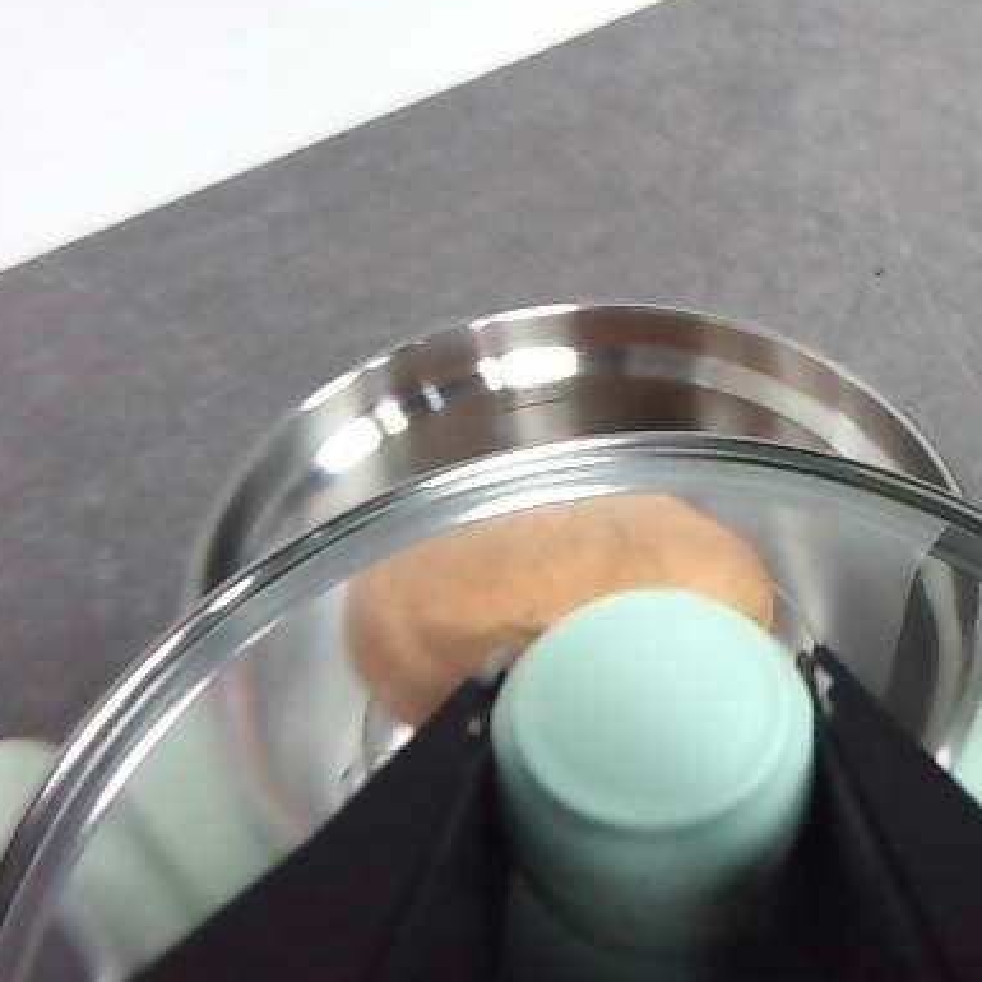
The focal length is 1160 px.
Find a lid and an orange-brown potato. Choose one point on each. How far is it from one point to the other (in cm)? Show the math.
Lid: pixel (93, 873), depth ≈ 14.7 cm
Orange-brown potato: pixel (491, 582), depth ≈ 18.5 cm
Offset across the image ≈ 5.5 cm
Depth offset = 18.5 - 14.7 = 3.8 cm
Total distance = sqrt(offset across the image^2 + depth offset^2) = sqrt(5.5^2 + 3.8^2) = 6.7 cm
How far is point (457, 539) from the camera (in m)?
0.183
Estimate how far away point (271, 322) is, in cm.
51.4
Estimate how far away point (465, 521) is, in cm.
18.3
